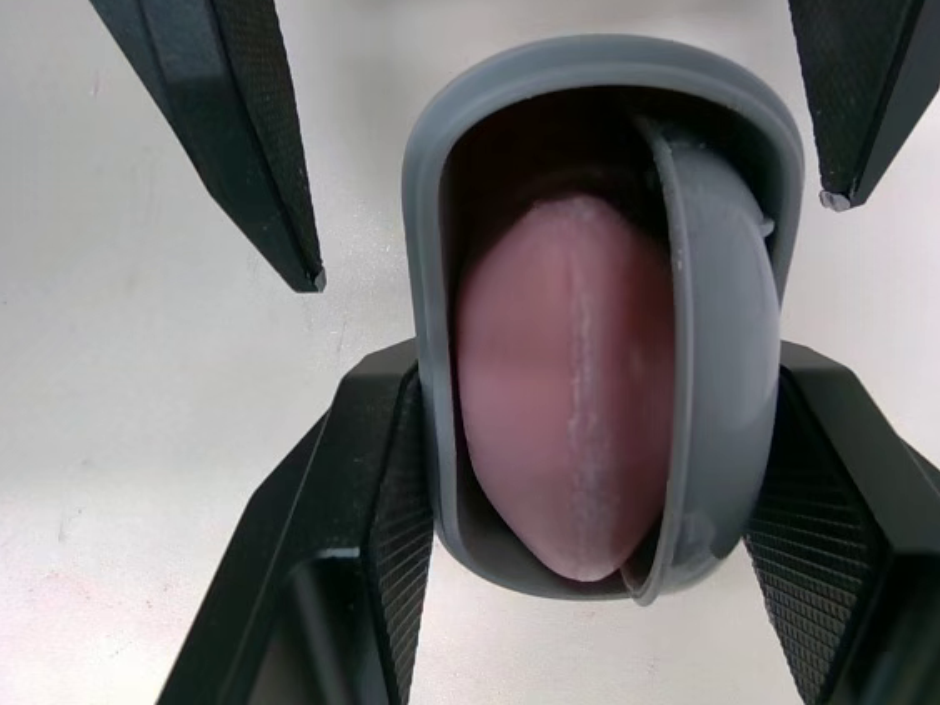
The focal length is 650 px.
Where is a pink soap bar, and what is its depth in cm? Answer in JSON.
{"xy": [567, 304], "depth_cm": 5.9}
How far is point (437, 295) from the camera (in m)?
0.067
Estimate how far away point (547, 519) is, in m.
0.064
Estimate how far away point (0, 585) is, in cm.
13.7
